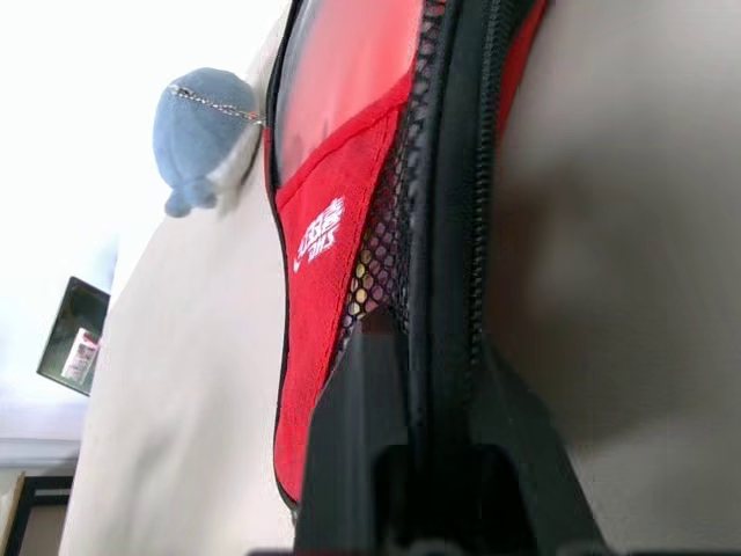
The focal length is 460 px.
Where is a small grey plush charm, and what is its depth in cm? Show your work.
Location: (206, 121)
Endpoints: (196, 71), (218, 195)
Size in pixels = sqrt((218 - 196)**2 + (195 - 71)**2) = 126 px
Physical size ~ 9.0 cm
Depth = focal length * physical size / size in pixels = 460 * 9.0 / 126 = 32.9 cm
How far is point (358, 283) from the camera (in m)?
0.12
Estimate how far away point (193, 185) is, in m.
0.34
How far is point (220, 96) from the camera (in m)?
0.34
